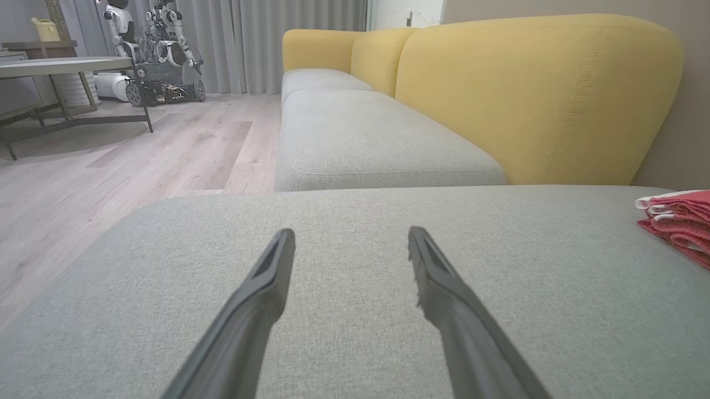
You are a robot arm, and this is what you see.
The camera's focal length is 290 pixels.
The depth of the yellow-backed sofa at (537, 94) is 679mm.
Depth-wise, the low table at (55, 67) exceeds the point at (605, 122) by 774mm.
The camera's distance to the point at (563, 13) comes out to 943mm.
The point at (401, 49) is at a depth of 1561mm.
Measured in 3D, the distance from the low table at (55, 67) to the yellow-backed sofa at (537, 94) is 2139mm.
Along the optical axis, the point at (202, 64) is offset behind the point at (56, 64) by 1812mm.
